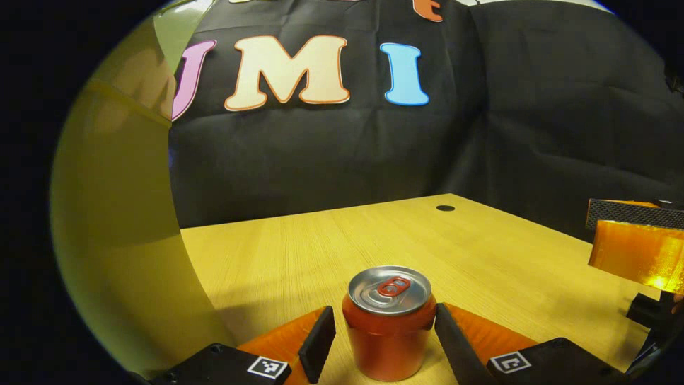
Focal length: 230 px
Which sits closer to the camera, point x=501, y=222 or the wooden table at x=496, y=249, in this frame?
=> The wooden table at x=496, y=249 sits closer.
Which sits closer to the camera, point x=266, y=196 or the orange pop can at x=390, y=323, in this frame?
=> The orange pop can at x=390, y=323 sits closer.
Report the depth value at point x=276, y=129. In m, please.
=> Roughly 0.567 m from the viewpoint.
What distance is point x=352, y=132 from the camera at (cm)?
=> Point x=352, y=132 sits about 63.1 cm away.
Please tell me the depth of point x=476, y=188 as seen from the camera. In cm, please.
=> Depth: 79.6 cm.
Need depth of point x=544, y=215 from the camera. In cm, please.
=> About 57.6 cm.
